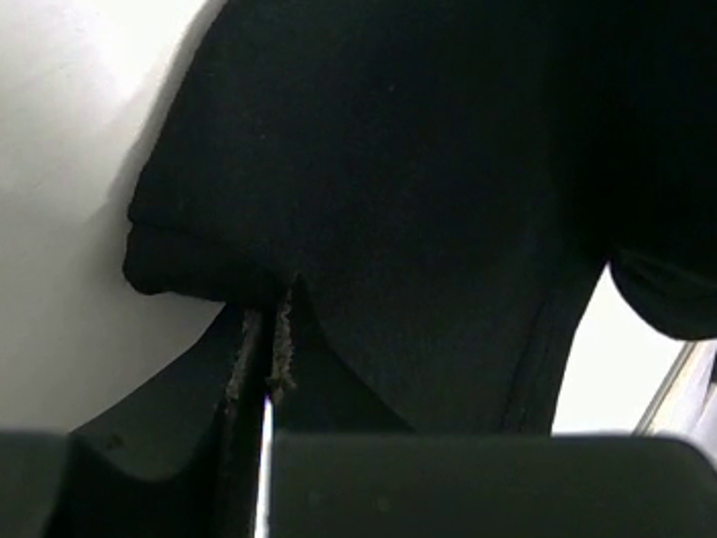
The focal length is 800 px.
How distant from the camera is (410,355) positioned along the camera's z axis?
0.604 ft

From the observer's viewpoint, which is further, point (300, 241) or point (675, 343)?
point (675, 343)

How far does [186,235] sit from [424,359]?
3.22 inches

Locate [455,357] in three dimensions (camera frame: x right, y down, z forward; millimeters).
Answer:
(23, 21, 200)

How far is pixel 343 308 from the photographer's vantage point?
0.160m

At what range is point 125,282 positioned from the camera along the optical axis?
0.124 meters

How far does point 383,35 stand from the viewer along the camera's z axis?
145mm

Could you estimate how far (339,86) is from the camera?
0.461ft

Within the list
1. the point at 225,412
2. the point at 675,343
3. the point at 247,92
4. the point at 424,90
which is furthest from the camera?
the point at 675,343

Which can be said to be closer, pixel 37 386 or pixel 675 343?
pixel 37 386

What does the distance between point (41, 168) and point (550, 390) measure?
179 mm

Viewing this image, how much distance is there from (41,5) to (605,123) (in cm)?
15.6

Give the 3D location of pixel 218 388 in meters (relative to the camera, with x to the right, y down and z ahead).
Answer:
(-0.016, 0.013, 0.091)

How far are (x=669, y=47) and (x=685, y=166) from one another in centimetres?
2.8

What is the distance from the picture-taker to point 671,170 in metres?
0.197

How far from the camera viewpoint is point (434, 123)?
165 mm

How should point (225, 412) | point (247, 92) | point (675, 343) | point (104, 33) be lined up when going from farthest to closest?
point (675, 343), point (247, 92), point (104, 33), point (225, 412)

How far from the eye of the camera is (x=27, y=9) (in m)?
0.095

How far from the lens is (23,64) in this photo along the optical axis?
0.319 ft

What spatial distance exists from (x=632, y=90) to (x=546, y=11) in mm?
33

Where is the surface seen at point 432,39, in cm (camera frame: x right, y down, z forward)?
(1.5, -4.5, 15.6)

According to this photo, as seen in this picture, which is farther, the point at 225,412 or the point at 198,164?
the point at 198,164

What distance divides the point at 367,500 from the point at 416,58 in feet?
0.430
